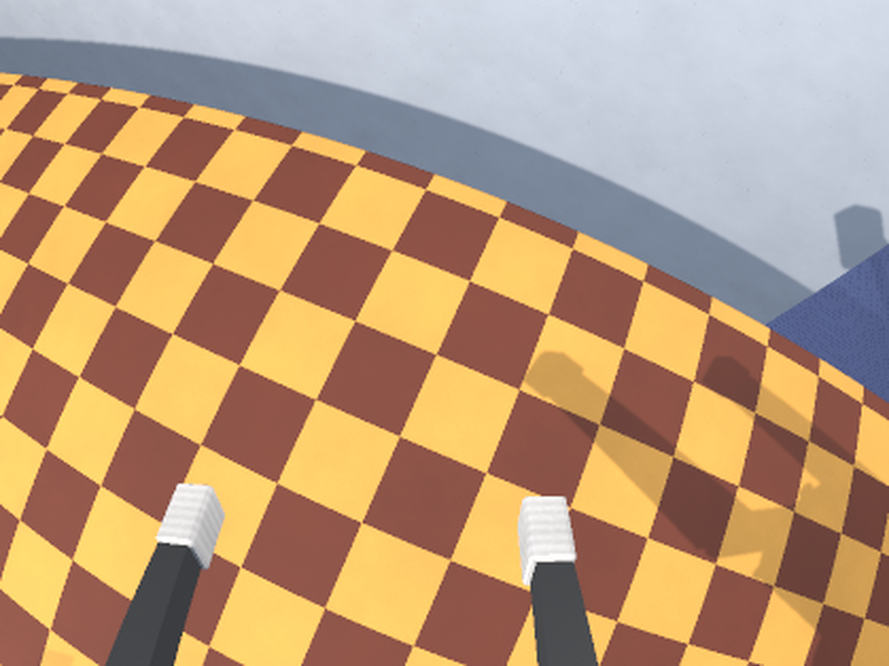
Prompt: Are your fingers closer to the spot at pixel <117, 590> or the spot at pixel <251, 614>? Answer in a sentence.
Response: Of the spot at pixel <117, 590> and the spot at pixel <251, 614>, the one with less distance to the fingertips is the spot at pixel <251, 614>.

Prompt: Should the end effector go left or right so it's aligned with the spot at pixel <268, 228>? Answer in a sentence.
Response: Horizontally, the spot at pixel <268, 228> is offset from the gripper to the left.

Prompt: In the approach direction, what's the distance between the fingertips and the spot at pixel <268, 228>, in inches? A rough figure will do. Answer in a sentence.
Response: The along-axis distance from the fingertips to the spot at pixel <268, 228> works out to 6 in.

